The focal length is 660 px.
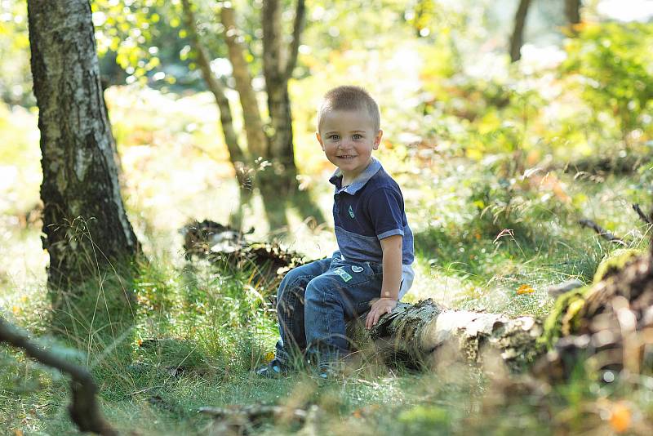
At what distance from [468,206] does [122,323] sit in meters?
2.88

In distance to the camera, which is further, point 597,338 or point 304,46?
point 304,46

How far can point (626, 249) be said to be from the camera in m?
3.71

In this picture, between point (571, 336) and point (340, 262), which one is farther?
point (340, 262)

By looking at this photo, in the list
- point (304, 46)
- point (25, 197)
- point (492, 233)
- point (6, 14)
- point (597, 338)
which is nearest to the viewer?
point (597, 338)

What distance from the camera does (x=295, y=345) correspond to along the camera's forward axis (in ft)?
10.7

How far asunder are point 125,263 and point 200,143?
6815 mm

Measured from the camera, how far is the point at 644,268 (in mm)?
2068

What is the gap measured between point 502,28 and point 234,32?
22.3 meters

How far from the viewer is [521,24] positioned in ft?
41.9

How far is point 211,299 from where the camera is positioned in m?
3.87

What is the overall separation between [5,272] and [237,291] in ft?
7.61

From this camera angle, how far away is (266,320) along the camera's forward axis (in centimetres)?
390

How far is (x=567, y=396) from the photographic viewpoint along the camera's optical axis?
1.85 meters

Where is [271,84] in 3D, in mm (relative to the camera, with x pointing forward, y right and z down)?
(8039, -673, -1629)

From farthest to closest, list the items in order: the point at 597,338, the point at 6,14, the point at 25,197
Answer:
the point at 25,197 > the point at 6,14 > the point at 597,338

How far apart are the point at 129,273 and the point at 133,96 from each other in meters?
7.84

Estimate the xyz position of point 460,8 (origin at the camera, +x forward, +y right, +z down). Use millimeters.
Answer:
(14164, 2888, -4503)

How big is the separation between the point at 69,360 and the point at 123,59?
151 inches

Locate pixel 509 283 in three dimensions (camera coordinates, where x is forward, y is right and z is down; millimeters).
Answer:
(3949, 1099, 394)

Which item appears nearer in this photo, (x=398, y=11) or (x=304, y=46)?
(x=304, y=46)

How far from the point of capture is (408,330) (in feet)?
9.91

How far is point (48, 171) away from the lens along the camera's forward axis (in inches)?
174
